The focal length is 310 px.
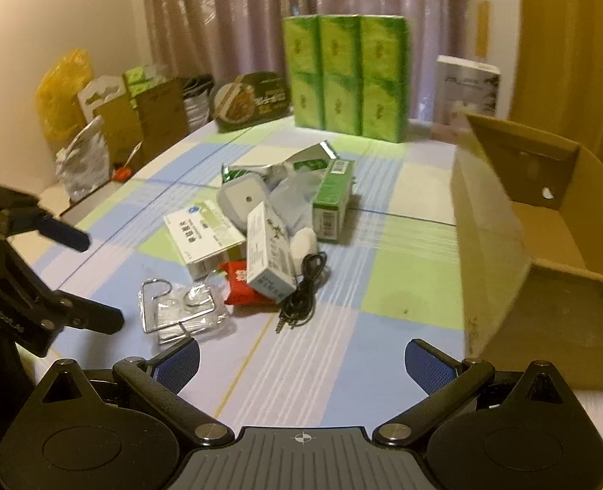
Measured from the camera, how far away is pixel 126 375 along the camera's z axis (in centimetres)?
7.0

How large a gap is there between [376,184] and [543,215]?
0.928 feet

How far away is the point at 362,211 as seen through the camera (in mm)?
415

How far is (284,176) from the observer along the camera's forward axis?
426mm

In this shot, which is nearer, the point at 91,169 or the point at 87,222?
the point at 87,222

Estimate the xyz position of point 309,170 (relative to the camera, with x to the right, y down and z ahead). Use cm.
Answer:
(1.0, -10.4, 43.1)

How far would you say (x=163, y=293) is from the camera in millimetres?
306

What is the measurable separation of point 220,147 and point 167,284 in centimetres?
38.8

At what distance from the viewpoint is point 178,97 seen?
1326mm

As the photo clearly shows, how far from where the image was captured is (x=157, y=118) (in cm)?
119.9

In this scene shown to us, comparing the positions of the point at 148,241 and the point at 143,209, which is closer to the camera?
the point at 148,241

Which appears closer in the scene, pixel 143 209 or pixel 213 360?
pixel 213 360

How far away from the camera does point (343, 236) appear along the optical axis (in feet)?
1.227

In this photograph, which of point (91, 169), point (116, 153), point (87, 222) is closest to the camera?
point (87, 222)

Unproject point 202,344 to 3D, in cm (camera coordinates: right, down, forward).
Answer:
(-8.9, 8.8, 26.1)

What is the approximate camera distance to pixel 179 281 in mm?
328

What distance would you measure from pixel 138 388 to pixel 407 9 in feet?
5.385

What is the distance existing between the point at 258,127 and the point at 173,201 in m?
0.325

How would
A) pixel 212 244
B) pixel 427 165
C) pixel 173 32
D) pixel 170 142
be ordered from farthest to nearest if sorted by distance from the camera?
pixel 173 32
pixel 170 142
pixel 427 165
pixel 212 244

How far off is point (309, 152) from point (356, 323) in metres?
0.288

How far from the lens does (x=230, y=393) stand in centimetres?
22.3

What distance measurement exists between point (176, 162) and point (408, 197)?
0.444 metres

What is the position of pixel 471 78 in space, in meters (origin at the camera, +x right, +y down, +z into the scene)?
(0.332, -0.334, 0.490)
